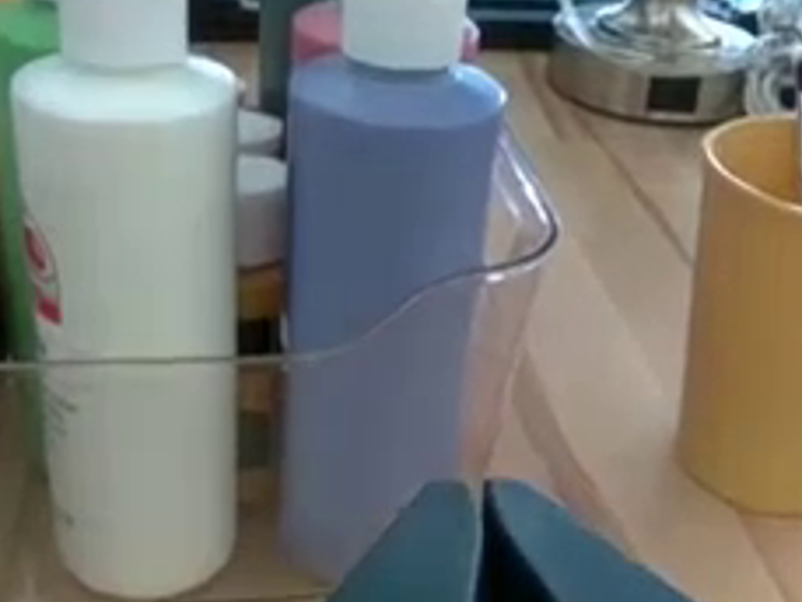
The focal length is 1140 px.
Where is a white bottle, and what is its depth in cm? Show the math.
Pixel: (124, 106)
Edge pixels: (33, 266), (232, 266)
Apparent size = 232 - 33 = 199 px
True size ≈ 4.4 cm
Depth = focal length × true size / apparent size = 1140 × 4.4 / 199 = 25.2 cm
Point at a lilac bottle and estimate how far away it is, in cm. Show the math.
Pixel: (393, 110)
Edge pixels: (289, 257), (482, 261)
Apparent size = √((482 - 289)² + (261 - 257)²) = 193 px
True size ≈ 4.5 cm
Depth = focal length × true size / apparent size = 1140 × 4.5 / 193 = 26.6 cm
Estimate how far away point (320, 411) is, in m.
0.271
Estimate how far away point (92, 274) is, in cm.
24.6
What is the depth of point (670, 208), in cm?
54.9
